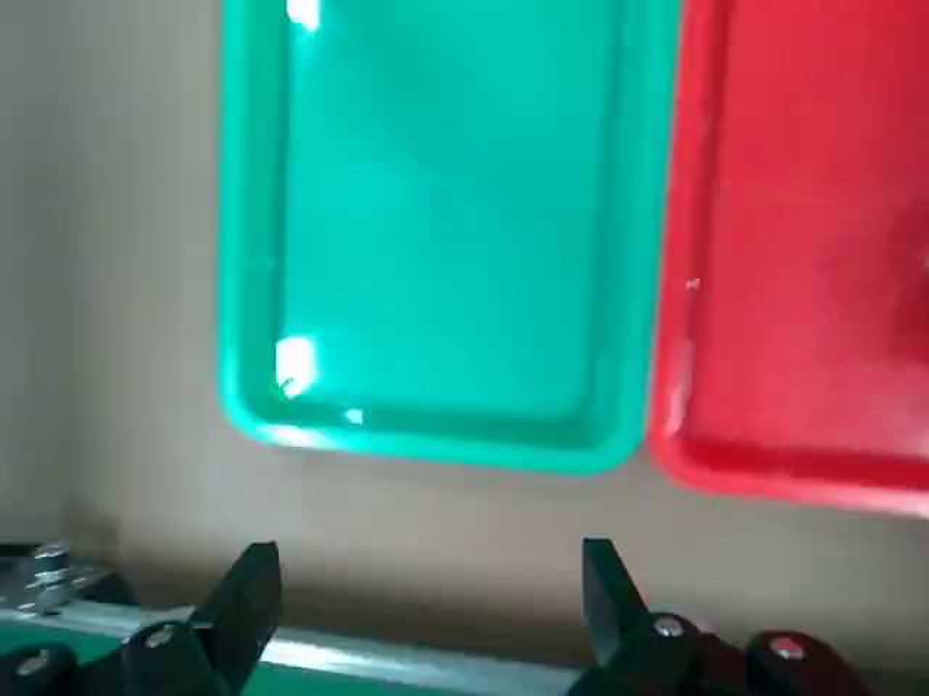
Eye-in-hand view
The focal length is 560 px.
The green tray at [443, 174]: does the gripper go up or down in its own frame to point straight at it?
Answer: up
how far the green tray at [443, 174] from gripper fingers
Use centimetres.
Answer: roughly 25.3 cm
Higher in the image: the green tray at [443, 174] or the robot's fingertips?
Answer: the green tray at [443, 174]
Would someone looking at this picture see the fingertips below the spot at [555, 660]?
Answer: no
